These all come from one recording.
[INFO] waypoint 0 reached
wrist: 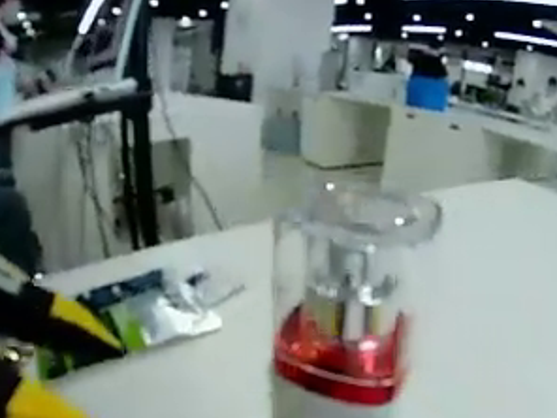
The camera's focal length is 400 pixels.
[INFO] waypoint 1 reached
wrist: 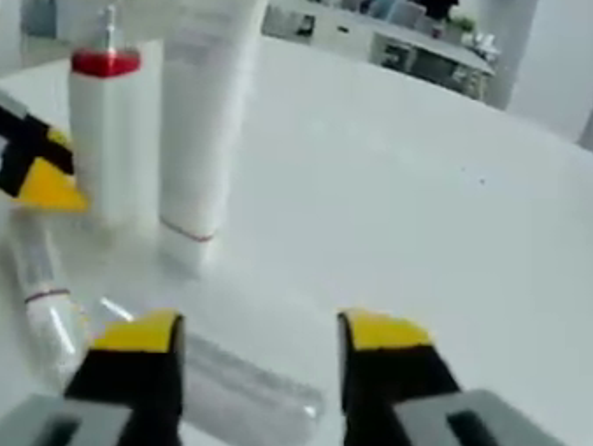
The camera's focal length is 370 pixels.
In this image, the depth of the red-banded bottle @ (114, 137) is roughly 0.19 meters.
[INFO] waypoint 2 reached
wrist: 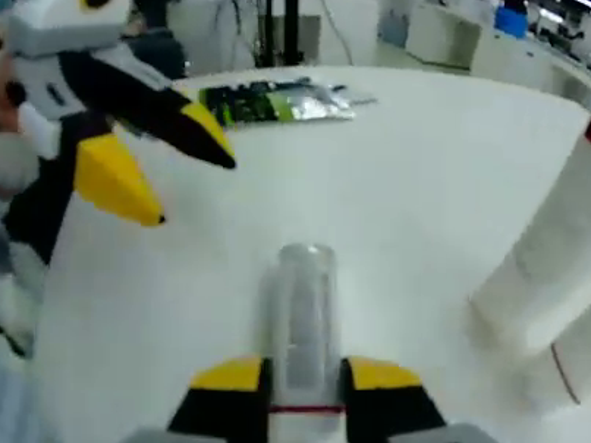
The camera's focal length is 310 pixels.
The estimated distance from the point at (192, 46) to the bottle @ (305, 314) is 1.67 meters.
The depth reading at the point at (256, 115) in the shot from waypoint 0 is 2.01 meters.
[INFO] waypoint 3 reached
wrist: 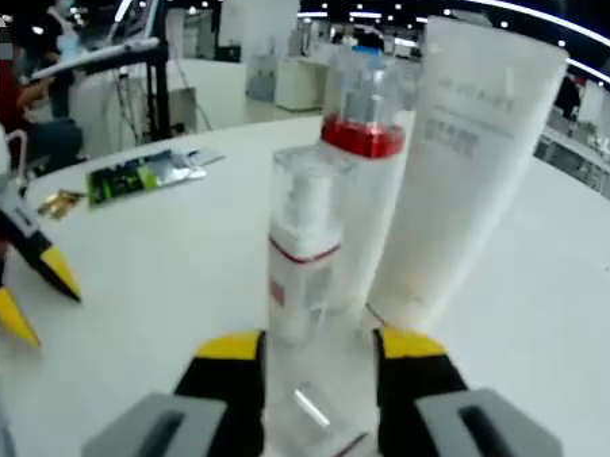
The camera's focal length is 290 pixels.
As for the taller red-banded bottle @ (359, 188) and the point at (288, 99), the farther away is the point at (288, 99).
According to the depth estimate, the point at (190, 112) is 1.83 meters from the camera.
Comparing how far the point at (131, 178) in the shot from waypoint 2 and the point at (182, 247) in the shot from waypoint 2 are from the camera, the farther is the point at (182, 247) in the shot from waypoint 2.
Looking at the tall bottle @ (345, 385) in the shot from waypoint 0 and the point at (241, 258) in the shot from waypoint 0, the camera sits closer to the tall bottle @ (345, 385) in the shot from waypoint 0.
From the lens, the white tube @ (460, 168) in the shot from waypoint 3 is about 0.10 meters away.
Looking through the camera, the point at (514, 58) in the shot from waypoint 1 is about 2.01 meters away.
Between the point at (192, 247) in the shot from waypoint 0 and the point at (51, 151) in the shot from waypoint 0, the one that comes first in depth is the point at (192, 247) in the shot from waypoint 0.
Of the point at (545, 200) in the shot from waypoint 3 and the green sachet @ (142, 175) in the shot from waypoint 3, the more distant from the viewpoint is the point at (545, 200) in the shot from waypoint 3.
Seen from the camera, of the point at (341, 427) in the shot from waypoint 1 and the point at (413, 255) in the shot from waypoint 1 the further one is the point at (413, 255) in the shot from waypoint 1.
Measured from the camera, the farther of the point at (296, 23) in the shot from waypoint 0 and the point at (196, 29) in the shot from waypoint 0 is the point at (196, 29) in the shot from waypoint 0.
